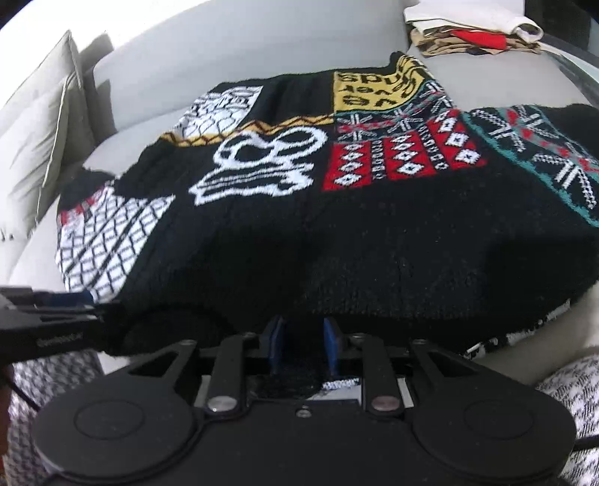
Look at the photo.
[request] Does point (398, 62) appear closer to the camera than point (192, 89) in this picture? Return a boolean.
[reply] True
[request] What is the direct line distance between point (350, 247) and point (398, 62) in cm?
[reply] 36.3 cm
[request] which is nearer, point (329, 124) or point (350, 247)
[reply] Point (350, 247)
